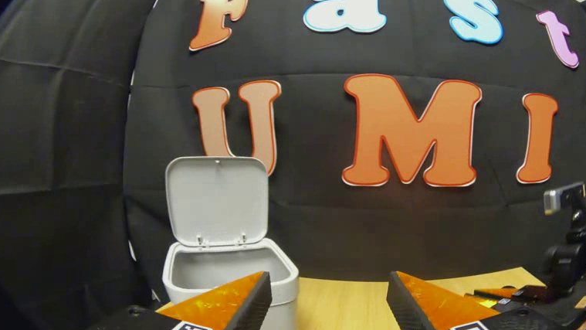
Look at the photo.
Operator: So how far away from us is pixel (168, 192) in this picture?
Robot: ~46 centimeters.
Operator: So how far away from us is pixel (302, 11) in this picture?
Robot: ~66 centimeters.
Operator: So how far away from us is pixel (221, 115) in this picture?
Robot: ~76 centimeters.
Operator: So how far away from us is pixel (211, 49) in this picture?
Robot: ~76 centimeters.
